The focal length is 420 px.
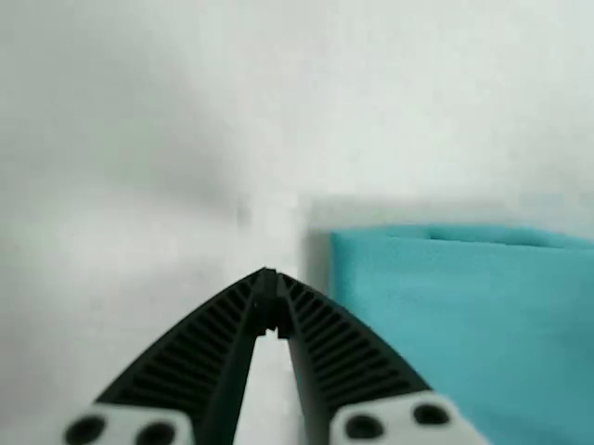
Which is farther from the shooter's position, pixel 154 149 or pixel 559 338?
pixel 559 338

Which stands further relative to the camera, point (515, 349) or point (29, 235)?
point (515, 349)

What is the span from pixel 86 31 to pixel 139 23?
0.055 ft

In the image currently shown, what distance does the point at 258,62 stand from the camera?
136 millimetres

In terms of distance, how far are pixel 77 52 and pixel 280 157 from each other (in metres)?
0.072

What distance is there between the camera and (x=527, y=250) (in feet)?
0.534

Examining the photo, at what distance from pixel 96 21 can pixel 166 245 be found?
76 mm

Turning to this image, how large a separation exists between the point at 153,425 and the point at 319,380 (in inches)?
1.28

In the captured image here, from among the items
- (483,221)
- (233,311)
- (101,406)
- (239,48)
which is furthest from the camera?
(483,221)

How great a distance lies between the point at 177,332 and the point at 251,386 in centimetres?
8.8

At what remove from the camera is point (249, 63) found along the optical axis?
0.446 ft

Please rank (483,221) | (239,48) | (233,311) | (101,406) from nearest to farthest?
(101,406) < (233,311) < (239,48) < (483,221)

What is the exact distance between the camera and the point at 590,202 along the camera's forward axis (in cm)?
15.9

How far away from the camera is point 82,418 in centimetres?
7.3

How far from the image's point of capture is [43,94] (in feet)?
0.442

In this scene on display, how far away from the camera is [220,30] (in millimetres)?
132

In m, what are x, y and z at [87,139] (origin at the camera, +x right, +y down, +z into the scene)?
(-0.069, -0.028, 0.140)

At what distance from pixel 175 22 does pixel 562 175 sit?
0.476 ft

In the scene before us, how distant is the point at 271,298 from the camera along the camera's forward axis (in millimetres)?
118

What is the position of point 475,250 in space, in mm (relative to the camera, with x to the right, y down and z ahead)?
(68, 10, 160)

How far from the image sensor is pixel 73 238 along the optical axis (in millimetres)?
151

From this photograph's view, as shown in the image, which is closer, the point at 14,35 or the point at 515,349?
the point at 14,35

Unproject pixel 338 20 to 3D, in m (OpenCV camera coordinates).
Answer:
(0.013, -0.064, 0.133)
